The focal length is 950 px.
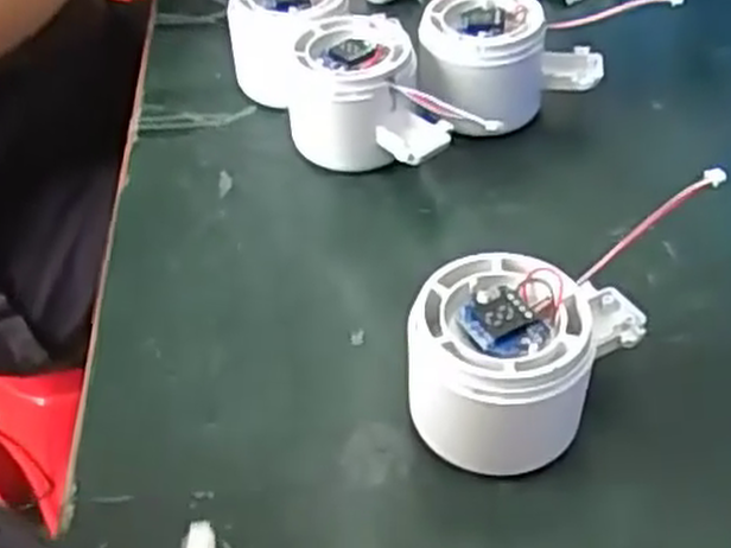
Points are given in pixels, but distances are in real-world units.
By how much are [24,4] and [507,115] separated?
29.4 cm

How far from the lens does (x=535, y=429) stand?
1.005 ft

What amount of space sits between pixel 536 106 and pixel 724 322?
14.6cm

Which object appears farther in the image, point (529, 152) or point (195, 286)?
point (529, 152)

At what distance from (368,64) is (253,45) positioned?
0.208ft

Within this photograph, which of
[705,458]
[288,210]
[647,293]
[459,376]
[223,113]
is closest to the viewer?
[459,376]

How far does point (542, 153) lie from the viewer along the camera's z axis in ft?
1.483

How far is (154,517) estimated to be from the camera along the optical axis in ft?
1.025

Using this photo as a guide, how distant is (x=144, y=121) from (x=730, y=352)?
291mm

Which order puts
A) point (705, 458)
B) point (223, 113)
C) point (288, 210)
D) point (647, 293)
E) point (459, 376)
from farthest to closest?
point (223, 113) > point (288, 210) > point (647, 293) > point (705, 458) > point (459, 376)

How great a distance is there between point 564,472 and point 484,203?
142 mm

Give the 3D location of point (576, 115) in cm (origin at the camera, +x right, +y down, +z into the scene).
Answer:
(10.4, -7.9, 46.8)

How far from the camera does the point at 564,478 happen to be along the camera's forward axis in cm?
31.2

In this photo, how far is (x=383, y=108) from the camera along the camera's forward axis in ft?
1.364

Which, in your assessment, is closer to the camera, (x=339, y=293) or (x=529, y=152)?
(x=339, y=293)

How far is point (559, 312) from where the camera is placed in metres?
0.302

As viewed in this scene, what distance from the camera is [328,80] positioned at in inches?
16.02

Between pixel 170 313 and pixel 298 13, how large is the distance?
0.161m

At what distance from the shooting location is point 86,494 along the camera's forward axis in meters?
0.316

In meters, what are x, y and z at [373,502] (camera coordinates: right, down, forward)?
(0.003, 0.075, 0.311)

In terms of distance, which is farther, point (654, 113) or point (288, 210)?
point (654, 113)

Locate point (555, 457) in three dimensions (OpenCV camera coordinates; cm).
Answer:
(6.3, 6.1, 31.4)

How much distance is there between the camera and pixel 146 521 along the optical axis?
1.022 feet
